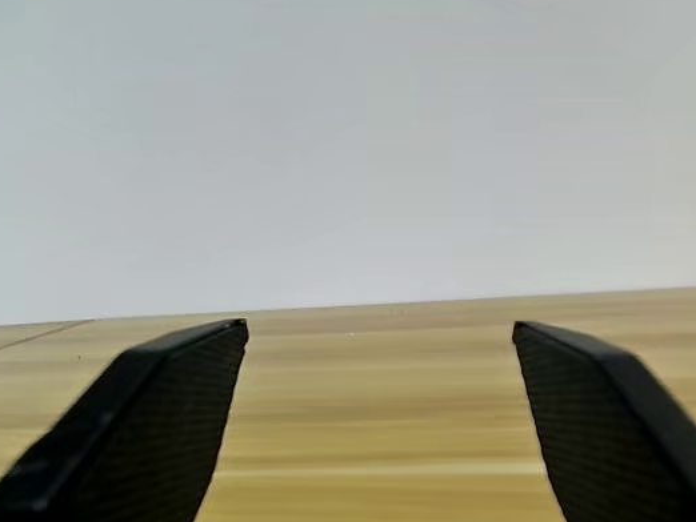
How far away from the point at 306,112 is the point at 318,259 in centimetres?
20.7

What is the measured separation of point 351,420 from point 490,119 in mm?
436

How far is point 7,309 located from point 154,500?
833 mm

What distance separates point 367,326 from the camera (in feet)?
1.779

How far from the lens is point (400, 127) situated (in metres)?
0.561

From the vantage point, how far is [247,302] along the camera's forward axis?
0.646 metres

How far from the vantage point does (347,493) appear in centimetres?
24.3

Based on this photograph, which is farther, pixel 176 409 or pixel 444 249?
pixel 444 249

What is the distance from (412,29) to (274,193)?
0.287 meters

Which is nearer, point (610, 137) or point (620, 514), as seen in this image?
point (620, 514)

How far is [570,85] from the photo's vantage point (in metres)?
0.529

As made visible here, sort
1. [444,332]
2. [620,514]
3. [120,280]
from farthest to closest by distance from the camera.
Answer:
[120,280], [444,332], [620,514]

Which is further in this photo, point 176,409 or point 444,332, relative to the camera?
point 444,332

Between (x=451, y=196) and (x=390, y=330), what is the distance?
8.36 inches

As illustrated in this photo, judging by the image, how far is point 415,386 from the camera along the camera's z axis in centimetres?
36.6

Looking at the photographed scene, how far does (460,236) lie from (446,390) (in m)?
0.287

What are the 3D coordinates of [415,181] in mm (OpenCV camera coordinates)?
(96, -112, 573)

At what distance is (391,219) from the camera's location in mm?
587

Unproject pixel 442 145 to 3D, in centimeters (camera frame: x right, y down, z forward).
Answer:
(13.1, -15.9, 56.0)

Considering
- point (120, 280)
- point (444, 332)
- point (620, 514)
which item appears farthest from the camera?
point (120, 280)

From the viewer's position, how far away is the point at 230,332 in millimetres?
93

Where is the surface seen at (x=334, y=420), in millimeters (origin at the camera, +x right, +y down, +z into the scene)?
(-11, 130, 325)

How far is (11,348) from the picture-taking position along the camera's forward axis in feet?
1.967
